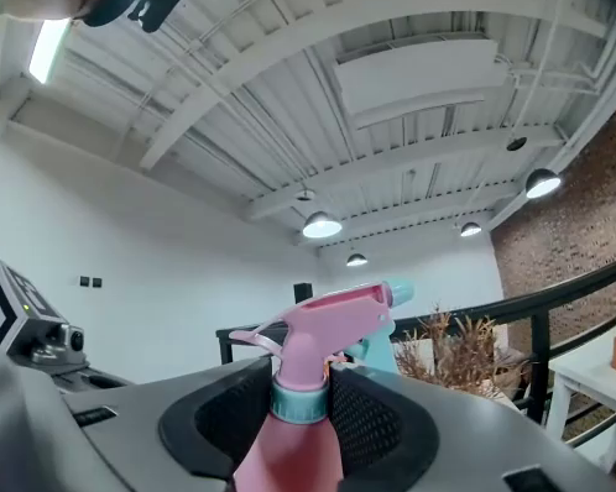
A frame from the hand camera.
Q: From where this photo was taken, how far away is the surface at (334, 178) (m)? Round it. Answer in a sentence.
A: In this image, the depth of the surface at (334, 178) is roughly 3.26m.
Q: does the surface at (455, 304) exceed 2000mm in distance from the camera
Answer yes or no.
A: yes
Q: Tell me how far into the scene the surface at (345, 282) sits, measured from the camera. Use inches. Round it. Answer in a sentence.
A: Relative to the camera, the surface at (345, 282) sits at a depth of 271in.
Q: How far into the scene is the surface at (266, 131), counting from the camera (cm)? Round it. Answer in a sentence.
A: The z-distance from the camera to the surface at (266, 131) is 246cm.
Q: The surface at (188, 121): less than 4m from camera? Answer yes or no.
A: yes
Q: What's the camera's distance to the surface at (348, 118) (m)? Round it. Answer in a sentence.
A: The surface at (348, 118) lies at roughly 2.39m from the camera.
